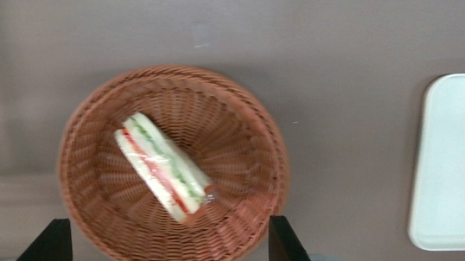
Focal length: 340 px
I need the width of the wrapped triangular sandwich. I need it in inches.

2.2 in

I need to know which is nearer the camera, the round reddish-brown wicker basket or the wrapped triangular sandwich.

the wrapped triangular sandwich

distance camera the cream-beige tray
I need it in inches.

18.6 in

